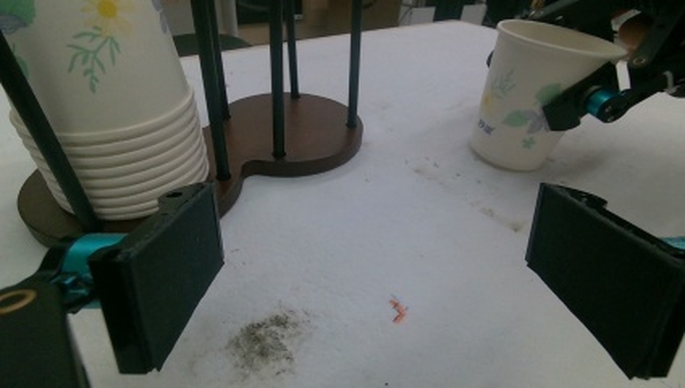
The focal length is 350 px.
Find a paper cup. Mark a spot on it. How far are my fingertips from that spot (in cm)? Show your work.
Where the fingertips would meet: at (372, 216), depth: about 11.4 cm
Paper cup: at (545, 55), depth: about 19.1 cm
Forward = object depth - fingertip depth = 19.1 - 11.4 = 7.7 cm
Right of the fingertips: about 10.1 cm
Down from the fingertips: about -8.3 cm
Distance = sqrt(forward^2 + right^2 + down^2) = sqrt(7.7^2 + 10.1^2 + (-8.3)^2) = 15.2 cm
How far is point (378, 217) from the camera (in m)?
0.192
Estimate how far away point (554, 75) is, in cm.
19.5
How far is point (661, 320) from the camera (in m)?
0.059
